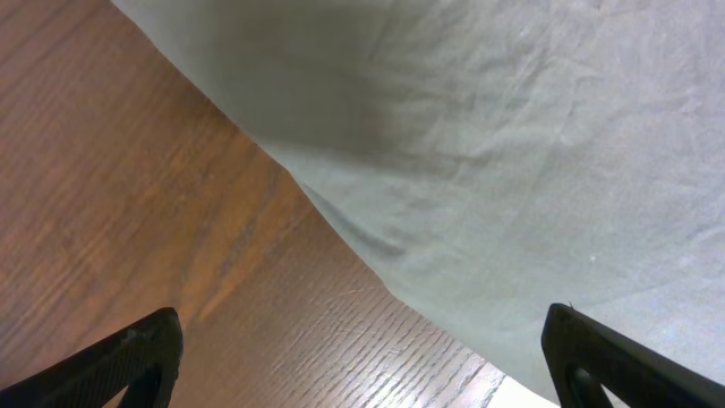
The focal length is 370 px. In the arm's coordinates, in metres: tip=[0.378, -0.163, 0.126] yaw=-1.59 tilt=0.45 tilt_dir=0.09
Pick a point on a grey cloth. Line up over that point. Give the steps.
Grey cloth: at (492, 130)
Spot straight below the gripper: (370, 270)
Gap right in the picture ~ 0.062 m
Gap up in the picture ~ 0.072 m
Picture right, in the arm's axes = (cos(yaw), sin(yaw)) = (cos(-1.59), sin(-1.59)) = (-0.019, -1.000)
Picture up, in the arm's axes = (-sin(yaw), cos(yaw)) = (1.000, -0.019)
Move = gap right * picture right + gap up * picture up = 0.062 * (-0.019, -1.000) + 0.072 * (1.000, -0.019) = (0.071, -0.063) m
Goal = tip + move = (0.378, -0.163) + (0.071, -0.063) = (0.449, -0.226) m
Distance to move = sqrt(0.071**2 + (-0.063)**2) = 0.095 m
Lined up before moving (within 0.02 m)? 0.095 >= 0.02, so no
